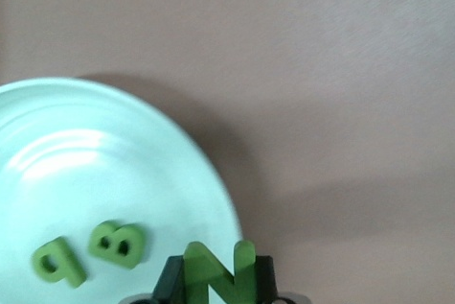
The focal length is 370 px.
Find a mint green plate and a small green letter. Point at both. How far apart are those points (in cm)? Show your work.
Mint green plate: pixel (43, 159), depth ≈ 21.9 cm
Small green letter: pixel (56, 263), depth ≈ 22.6 cm
Difference across the image ≈ 6.4 cm
Depth difference = 22.6 - 21.9 = 0.7 cm
Total distance = √(difference across the image² + depth difference²) = √(6.4² + 0.7²) = 6.4 cm
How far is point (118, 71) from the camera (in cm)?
21.3
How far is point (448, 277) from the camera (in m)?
0.212
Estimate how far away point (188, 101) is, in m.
0.212
